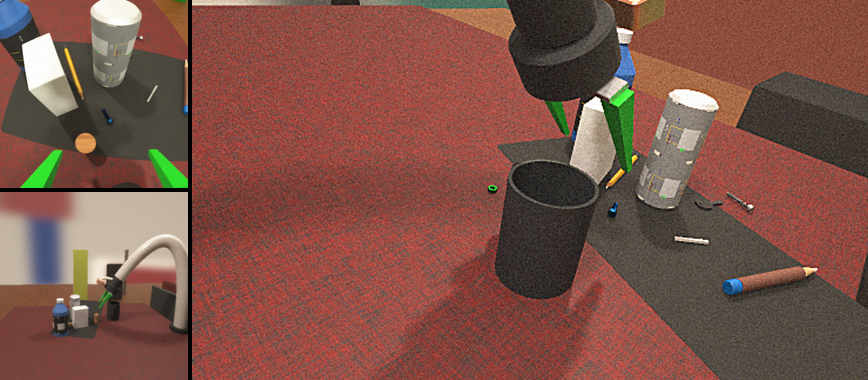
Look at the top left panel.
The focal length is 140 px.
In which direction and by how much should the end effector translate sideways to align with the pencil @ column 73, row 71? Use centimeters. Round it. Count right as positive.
-5
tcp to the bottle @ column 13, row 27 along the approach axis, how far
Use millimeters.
64
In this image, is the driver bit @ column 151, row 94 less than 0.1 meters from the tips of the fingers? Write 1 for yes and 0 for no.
0
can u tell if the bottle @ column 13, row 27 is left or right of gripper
left
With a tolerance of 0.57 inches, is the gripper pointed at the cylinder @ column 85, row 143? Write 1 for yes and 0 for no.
0
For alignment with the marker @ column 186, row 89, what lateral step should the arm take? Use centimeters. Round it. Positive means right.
16
